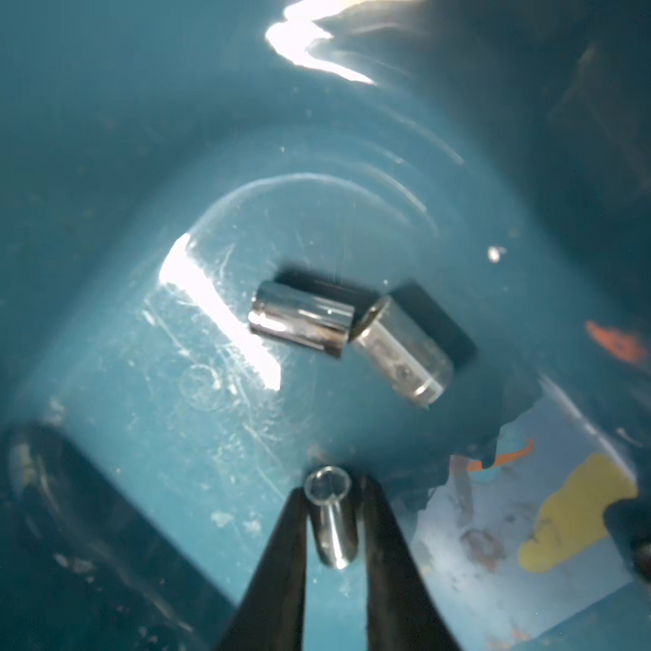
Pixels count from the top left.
Would you mind estimating how wide the small chrome socket is? Reply in plain English.
The width across the small chrome socket works out to 11 millimetres.
So how far away from us is the small chrome socket in this picture? Reply in plain English.
The picture puts the small chrome socket at a depth of 88 millimetres.
